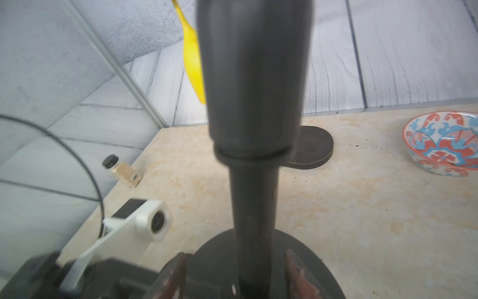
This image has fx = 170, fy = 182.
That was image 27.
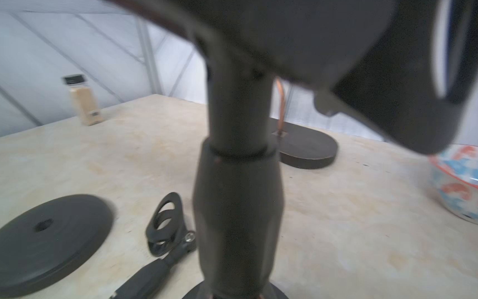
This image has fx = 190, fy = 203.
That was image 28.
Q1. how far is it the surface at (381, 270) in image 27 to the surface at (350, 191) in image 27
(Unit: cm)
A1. approx. 11.7 cm

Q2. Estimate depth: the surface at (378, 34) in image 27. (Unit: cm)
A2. approx. 34.7 cm

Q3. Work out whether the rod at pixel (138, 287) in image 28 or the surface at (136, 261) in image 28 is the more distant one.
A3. the surface at (136, 261) in image 28

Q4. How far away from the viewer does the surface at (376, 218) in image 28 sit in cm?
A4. approx. 22.2 cm

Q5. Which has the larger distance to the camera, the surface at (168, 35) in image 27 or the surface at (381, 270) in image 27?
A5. the surface at (168, 35) in image 27

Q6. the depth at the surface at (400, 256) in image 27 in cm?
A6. approx. 23.0 cm

